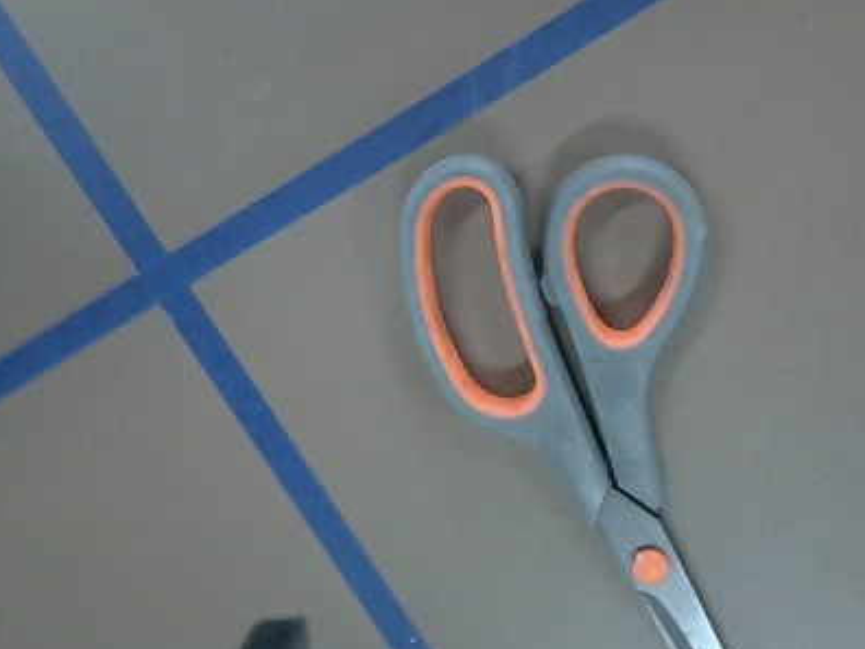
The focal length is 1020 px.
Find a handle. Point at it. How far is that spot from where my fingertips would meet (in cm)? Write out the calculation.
Where the fingertips would meet: pixel (595, 644), depth ≈ 16.0 cm
Handle: pixel (542, 418), depth ≈ 24.4 cm
Forward = object depth - fingertip depth = 24.4 - 16.0 = 8.4 cm
Right of the fingertips ≈ -0.6 cm
Down from the fingertips ≈ -2.4 cm
Distance = √(forward² + right² + down²) = √(8.4² + (-0.6)² + (-2.4)²) = 8.8 cm
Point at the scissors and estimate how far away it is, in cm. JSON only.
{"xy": [590, 429], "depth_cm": 24.7}
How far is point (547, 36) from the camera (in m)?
0.236
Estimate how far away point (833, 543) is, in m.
0.255
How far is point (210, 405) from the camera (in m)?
0.260
